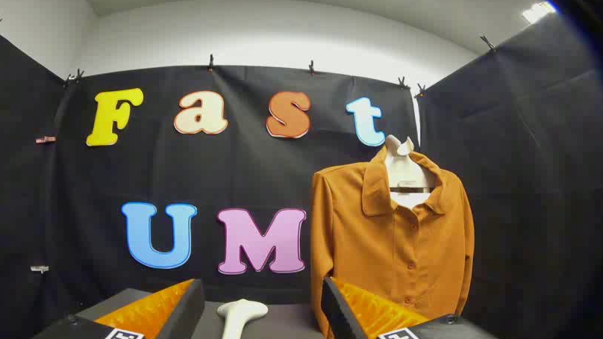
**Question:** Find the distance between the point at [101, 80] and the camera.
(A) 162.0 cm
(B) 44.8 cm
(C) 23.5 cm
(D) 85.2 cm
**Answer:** D

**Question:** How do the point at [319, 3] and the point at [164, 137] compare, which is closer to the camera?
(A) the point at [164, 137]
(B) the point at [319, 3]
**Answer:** A

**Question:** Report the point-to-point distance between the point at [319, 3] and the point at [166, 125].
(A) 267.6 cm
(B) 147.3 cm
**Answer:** B

